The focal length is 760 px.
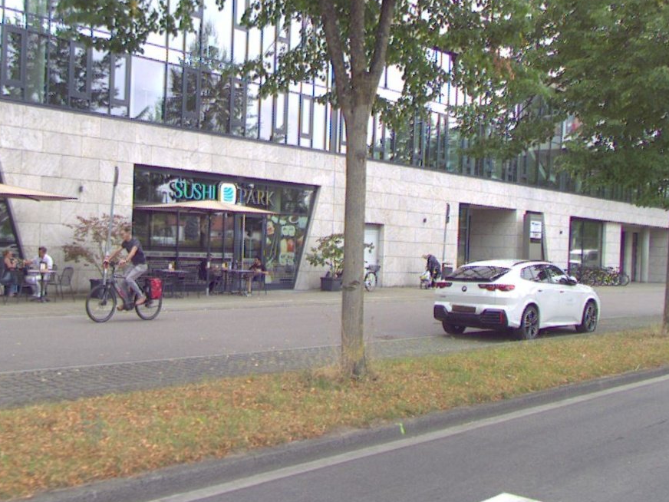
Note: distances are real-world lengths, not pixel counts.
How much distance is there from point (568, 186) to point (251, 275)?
25303 mm

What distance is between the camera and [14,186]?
55.2 feet

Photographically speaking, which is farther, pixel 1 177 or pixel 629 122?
pixel 1 177

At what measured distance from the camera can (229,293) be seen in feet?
74.5

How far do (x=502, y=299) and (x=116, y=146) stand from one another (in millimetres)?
11595

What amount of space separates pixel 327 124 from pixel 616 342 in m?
16.3

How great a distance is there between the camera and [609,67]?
14.8 m

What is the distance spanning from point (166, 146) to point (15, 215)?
5.36 meters

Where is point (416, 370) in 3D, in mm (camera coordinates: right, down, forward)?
(958, 1384, 9484)

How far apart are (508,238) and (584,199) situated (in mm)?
7340

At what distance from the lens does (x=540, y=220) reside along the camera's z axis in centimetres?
3923

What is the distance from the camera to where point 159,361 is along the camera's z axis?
404 inches

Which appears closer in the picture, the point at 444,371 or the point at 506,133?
the point at 444,371

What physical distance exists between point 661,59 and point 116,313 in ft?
38.1

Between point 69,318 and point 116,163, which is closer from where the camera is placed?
point 69,318

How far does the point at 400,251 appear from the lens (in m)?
31.7

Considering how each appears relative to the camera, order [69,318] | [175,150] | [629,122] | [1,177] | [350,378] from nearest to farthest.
1. [350,378]
2. [69,318]
3. [629,122]
4. [1,177]
5. [175,150]

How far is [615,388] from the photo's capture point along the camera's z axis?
9.99 m

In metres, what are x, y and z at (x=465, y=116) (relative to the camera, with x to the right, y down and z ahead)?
(2.75, -2.81, 17.28)

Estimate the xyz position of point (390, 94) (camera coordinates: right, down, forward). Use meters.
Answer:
(0.67, -1.92, 9.95)

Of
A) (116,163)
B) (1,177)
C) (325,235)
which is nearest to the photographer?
(1,177)

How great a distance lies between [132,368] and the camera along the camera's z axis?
961 centimetres

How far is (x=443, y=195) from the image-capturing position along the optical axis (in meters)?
34.1
